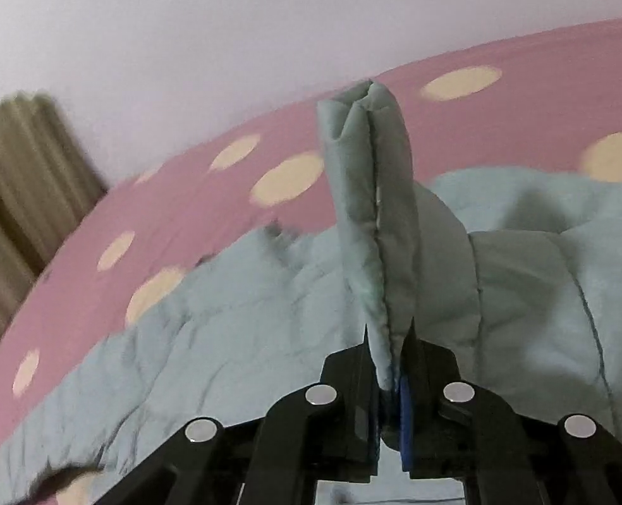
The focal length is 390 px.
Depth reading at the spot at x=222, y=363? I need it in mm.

approximately 311mm

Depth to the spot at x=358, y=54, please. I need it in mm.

approximately 674mm

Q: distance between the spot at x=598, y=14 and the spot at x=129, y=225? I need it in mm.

approximately 1028mm

